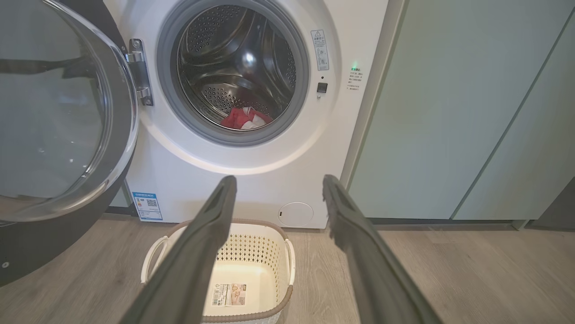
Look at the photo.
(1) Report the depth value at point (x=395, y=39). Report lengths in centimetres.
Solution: 45.7
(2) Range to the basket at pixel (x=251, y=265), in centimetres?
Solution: 62.1
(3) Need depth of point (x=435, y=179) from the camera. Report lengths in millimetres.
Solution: 672
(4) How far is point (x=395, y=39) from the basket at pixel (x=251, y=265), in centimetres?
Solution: 66.4
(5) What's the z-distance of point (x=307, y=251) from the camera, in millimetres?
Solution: 697
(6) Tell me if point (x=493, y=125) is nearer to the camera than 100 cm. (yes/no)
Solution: yes
